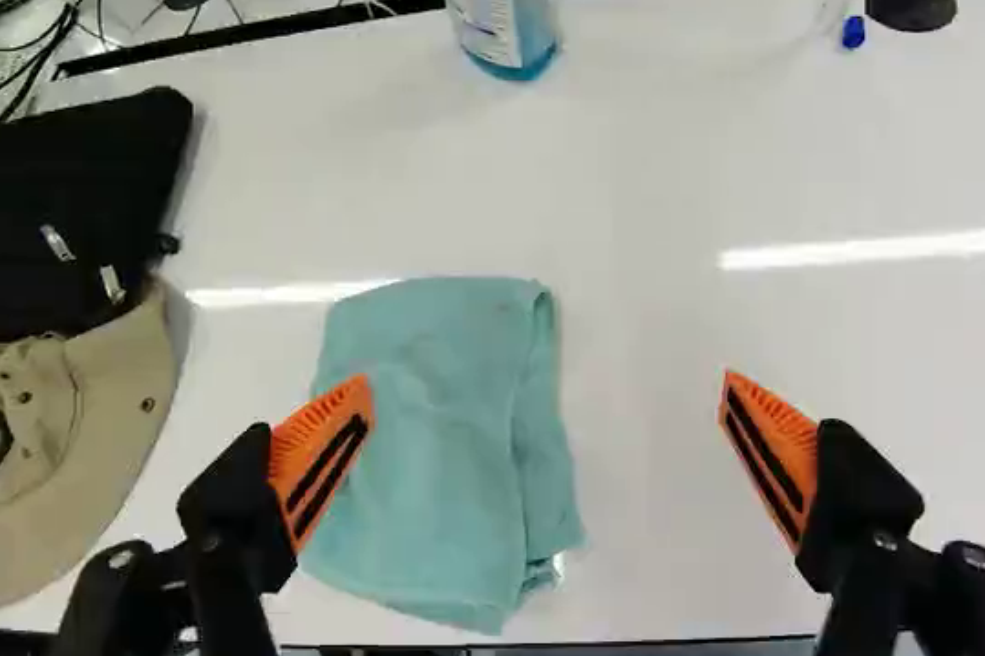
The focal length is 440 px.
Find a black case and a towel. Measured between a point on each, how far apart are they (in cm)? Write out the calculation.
Black case: at (79, 178), depth ~ 39.5 cm
Towel: at (448, 518), depth ~ 26.0 cm
Difference across the image ~ 44.3 cm
Depth difference = 39.5 - 26.0 = 13.5 cm
Distance = sqrt(difference across the image**2 + depth difference**2) = sqrt(44.3**2 + 13.5**2) = 46.3 cm
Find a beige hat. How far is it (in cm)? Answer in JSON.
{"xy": [83, 399], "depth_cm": 35.2}
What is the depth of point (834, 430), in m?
0.12
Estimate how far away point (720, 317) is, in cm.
32.9
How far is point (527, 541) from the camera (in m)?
0.27
